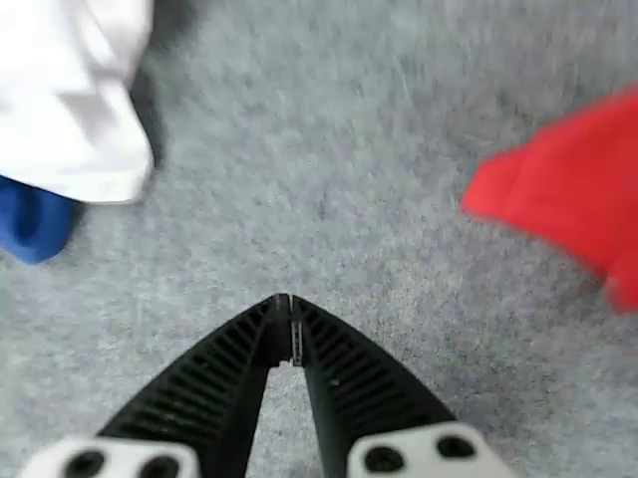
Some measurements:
point [612, 15] to the blue shirt at [35, 224] straight line:
27cm
the blue shirt at [35, 224] z distance from camera:
21cm
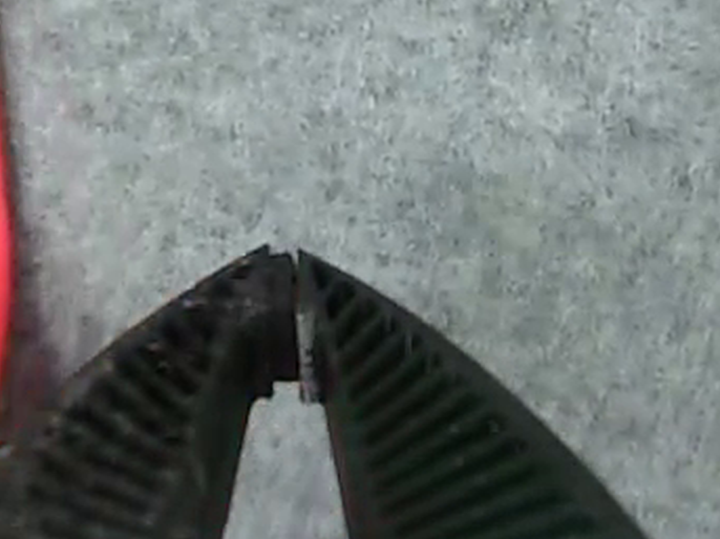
point [143, 487] to point [553, 458] straight line:
4cm
point [479, 80] z distance from camera:
18cm
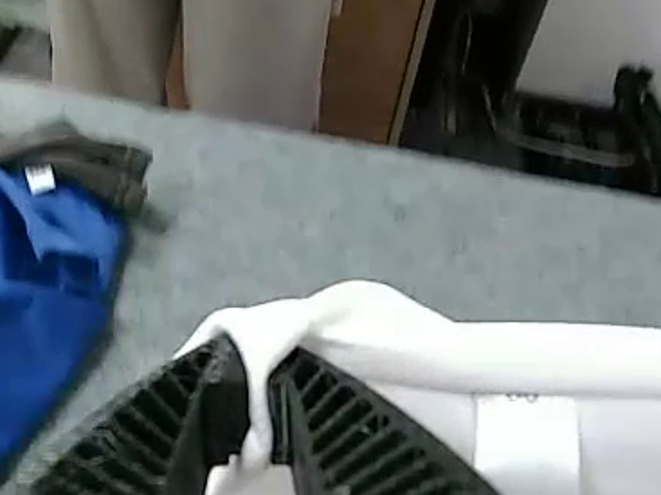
point [343, 382] to point [153, 254] straight line:
41cm
point [649, 117] z distance from camera:
144cm
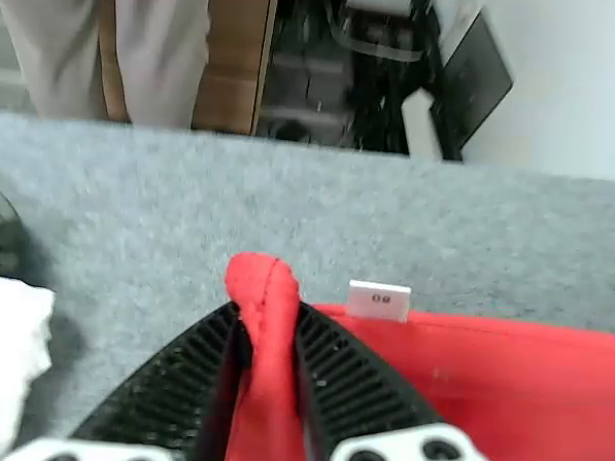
point [56, 356] to point [31, 213] straight line:
14cm
point [375, 182] z distance from camera:
47cm
